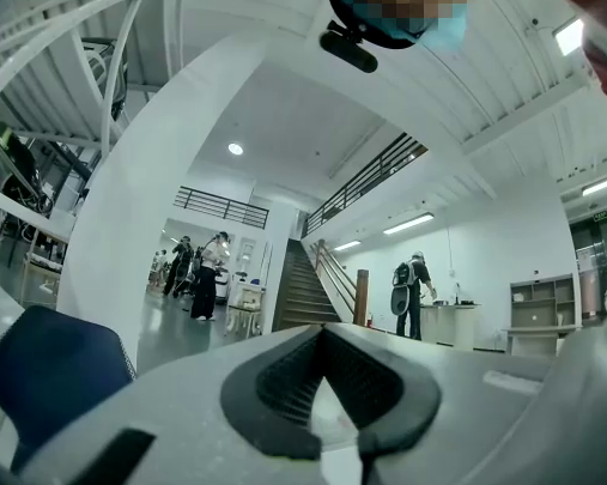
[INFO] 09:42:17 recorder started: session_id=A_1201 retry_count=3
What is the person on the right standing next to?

The person is standing next to a white counter or desk.

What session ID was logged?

A_1201

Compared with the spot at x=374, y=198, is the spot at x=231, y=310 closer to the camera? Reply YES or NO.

YES

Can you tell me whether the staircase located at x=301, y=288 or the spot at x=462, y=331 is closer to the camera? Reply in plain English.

Should be the spot at x=462, y=331.

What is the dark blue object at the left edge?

It looks like the back of a chair.

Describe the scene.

This is a wide-angle view of a bright indoor space with white walls, a staircase and railed upper levels. Several people are standing in the background, some of them wearing backpack-like gear. A black, ridged gripper is in the foreground over a pale surface.

